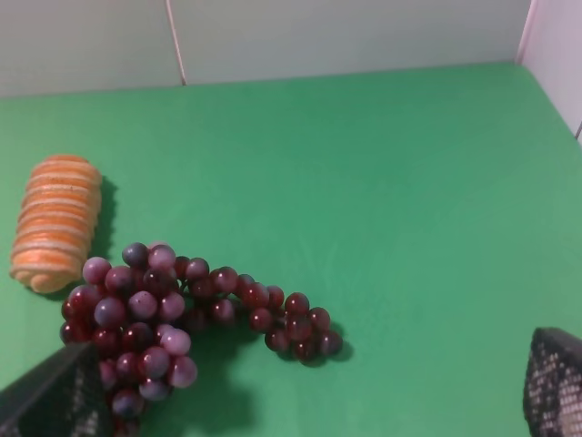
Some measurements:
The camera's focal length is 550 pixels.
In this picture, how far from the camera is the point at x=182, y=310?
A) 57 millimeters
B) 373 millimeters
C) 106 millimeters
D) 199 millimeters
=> B) 373 millimeters
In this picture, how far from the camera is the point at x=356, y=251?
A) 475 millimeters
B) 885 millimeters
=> A) 475 millimeters
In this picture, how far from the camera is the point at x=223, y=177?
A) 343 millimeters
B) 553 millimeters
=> B) 553 millimeters
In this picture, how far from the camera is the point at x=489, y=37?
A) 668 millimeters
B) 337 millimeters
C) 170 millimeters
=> A) 668 millimeters
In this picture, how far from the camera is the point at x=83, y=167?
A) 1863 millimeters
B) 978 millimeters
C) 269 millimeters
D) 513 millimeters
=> D) 513 millimeters
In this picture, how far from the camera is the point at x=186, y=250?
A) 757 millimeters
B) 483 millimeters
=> B) 483 millimeters
